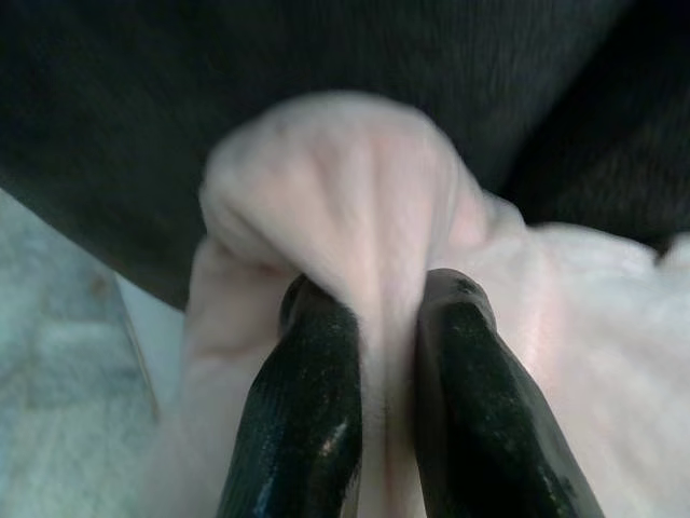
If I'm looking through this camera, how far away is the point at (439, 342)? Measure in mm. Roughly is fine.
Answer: approx. 65 mm
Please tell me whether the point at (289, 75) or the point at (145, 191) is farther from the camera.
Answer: the point at (145, 191)
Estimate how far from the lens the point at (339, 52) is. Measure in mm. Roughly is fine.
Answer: approx. 120 mm
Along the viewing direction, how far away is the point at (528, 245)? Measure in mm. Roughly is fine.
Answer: approx. 136 mm
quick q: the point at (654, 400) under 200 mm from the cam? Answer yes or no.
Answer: yes
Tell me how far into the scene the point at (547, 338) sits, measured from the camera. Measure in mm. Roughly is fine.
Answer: approx. 110 mm
